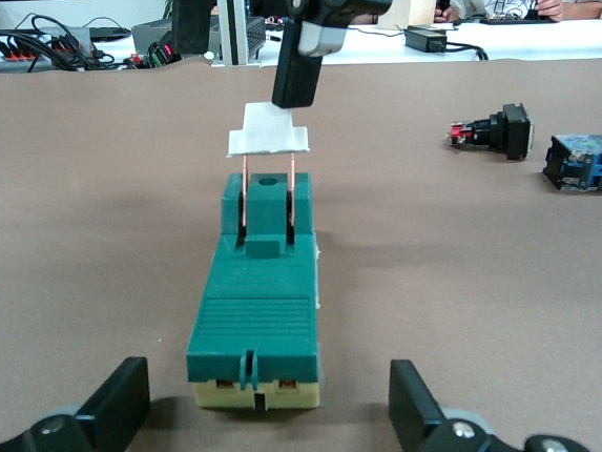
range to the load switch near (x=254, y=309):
145 mm
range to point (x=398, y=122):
420 mm
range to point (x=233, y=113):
453 mm
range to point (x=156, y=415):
142 mm
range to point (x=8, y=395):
149 mm
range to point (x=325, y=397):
148 mm
